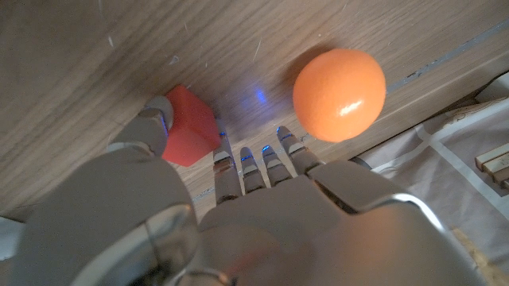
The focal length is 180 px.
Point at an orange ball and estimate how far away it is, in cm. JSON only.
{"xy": [339, 94], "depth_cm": 12.8}
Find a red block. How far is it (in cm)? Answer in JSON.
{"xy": [189, 125], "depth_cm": 12.0}
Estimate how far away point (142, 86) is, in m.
0.131
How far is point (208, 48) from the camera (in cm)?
12.5
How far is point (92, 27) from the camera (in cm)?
9.6
